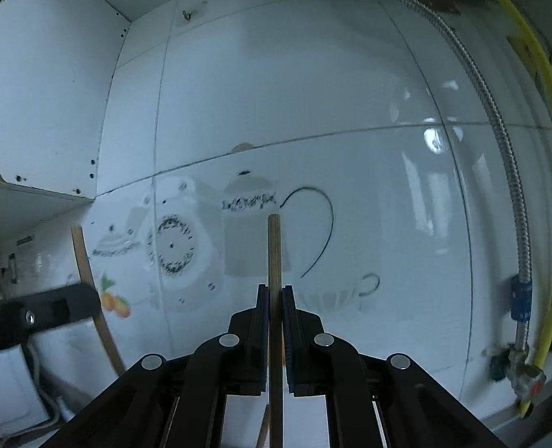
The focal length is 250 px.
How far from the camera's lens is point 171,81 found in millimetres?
280

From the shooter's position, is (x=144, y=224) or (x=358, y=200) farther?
(x=144, y=224)

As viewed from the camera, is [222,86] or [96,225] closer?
[222,86]

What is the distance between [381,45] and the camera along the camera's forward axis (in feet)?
0.719

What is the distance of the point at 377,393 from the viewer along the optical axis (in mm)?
64

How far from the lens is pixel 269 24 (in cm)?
25.4

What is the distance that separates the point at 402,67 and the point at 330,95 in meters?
0.099

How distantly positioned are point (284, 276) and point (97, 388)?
409 millimetres

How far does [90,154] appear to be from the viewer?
11.22 inches

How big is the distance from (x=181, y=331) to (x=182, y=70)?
0.334 meters

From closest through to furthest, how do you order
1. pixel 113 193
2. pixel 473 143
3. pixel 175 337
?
1. pixel 473 143
2. pixel 175 337
3. pixel 113 193

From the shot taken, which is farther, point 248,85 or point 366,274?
point 248,85

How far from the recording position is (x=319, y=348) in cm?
7.5

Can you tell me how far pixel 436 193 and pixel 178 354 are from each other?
325mm

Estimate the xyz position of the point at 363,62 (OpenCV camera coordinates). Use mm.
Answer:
(98, -181, 223)

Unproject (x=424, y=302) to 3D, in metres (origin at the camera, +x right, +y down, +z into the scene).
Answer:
(0.138, 0.071, 0.193)

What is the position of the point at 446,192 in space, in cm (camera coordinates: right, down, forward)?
(16.3, -3.1, 19.5)

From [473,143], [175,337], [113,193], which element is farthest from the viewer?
[113,193]

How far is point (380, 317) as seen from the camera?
20.2cm

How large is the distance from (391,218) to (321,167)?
0.080 meters

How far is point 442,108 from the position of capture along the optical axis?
20.0 centimetres

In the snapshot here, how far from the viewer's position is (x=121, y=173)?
0.932 feet

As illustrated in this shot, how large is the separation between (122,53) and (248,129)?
36.0 cm
